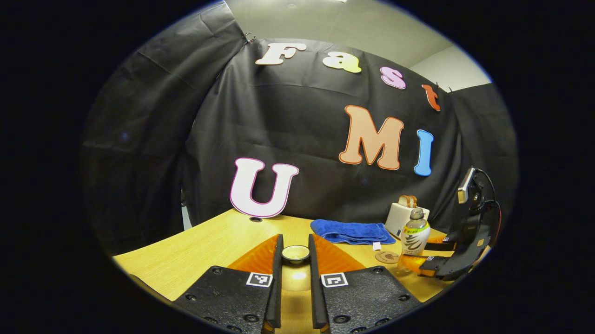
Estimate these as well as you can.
<question>Which is nearest the camera out of the wooden table at (209, 250) and the folded blue towel at (351, 232)?</question>
<answer>I'd say the wooden table.</answer>
<question>Can you estimate how far the spot at (270, 62) is from the wooden table at (209, 250)?</question>
<answer>Somewhere around 104.5 cm.</answer>
<question>Where along the depth axis is the round brown coaster at (387, 257), counting from the camera?</question>
<answer>It's roughly 31.4 cm from the lens.</answer>
<question>Please tell me the depth of the spot at (293, 121) as seen from the camera.</question>
<answer>Close to 66.0 cm.</answer>
<question>From where the camera stands, is the spot at (391, 241) or the spot at (292, 181) closer?</question>
<answer>The nearer one is the spot at (391, 241).</answer>
<question>Roughly how far is the folded blue towel at (351, 232) from the spot at (376, 155) in the actual scene?</question>
<answer>The distance is about 40.0 cm.</answer>
